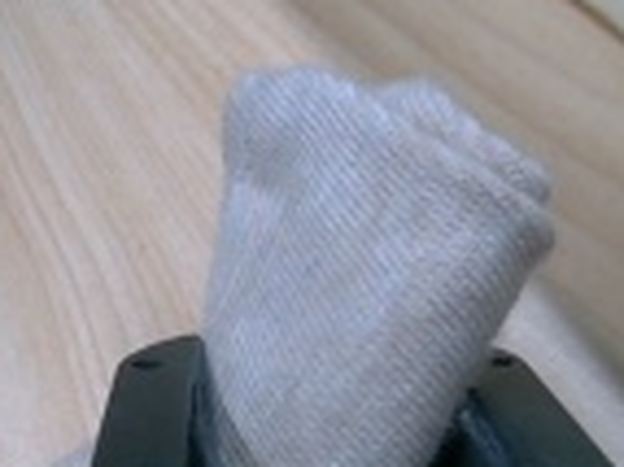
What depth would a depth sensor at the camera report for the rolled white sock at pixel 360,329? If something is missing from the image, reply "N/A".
8.0 cm.
